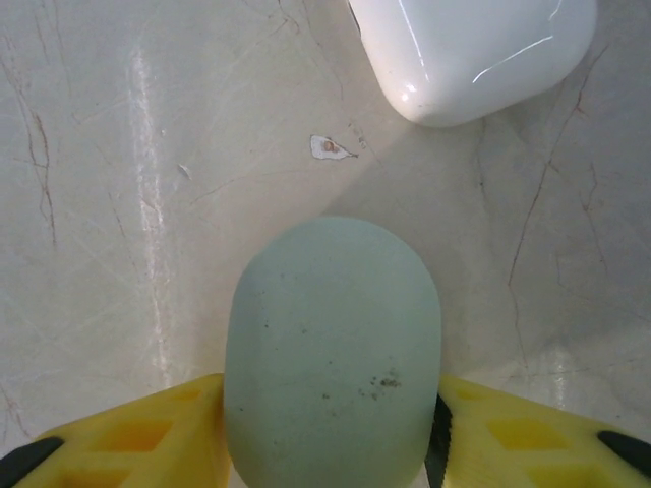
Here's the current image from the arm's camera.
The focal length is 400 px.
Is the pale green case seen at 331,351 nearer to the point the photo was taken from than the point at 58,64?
Yes.
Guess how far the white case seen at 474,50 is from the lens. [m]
0.074 m.
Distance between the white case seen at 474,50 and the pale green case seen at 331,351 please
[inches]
2.5 in.
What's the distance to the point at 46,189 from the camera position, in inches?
3.8 in.
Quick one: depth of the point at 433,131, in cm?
9.5 cm.
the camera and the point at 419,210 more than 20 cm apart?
No.
